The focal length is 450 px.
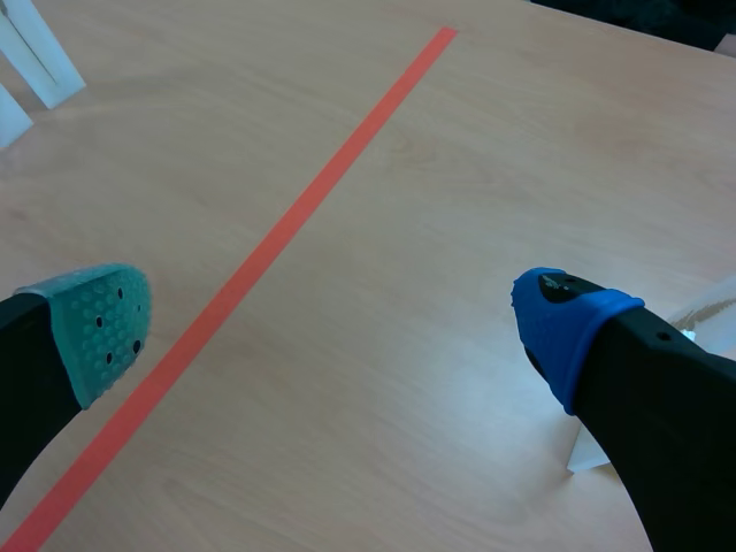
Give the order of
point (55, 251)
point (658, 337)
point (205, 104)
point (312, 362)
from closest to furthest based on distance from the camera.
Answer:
point (658, 337)
point (312, 362)
point (55, 251)
point (205, 104)

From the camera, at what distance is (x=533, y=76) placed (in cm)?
48.5

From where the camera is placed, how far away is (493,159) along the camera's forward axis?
1.390 ft

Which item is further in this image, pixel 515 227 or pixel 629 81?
pixel 629 81

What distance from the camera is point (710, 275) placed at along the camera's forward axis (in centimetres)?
35.8

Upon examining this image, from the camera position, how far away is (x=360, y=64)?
0.50 m

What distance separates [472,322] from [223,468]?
0.20m

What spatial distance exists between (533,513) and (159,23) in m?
0.64

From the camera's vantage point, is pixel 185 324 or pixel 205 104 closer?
pixel 185 324

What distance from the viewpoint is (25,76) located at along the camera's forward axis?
17.08 inches

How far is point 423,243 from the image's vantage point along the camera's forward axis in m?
0.38

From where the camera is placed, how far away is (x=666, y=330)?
7.8 centimetres

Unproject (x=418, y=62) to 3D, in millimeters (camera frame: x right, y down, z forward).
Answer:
(48, -235, 499)

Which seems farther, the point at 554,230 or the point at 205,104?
the point at 205,104

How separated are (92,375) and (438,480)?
0.24 m

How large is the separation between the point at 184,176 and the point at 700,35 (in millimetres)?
651

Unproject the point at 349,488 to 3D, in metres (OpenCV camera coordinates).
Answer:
(-0.017, 0.136, 0.283)

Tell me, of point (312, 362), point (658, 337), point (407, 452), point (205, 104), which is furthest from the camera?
point (205, 104)

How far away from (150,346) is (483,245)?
0.891 feet

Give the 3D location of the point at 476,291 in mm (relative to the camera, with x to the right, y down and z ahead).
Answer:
(79, 14, 353)

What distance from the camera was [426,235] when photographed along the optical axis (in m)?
0.38

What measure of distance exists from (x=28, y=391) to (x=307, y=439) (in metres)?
0.23

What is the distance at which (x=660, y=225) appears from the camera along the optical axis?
0.38 meters
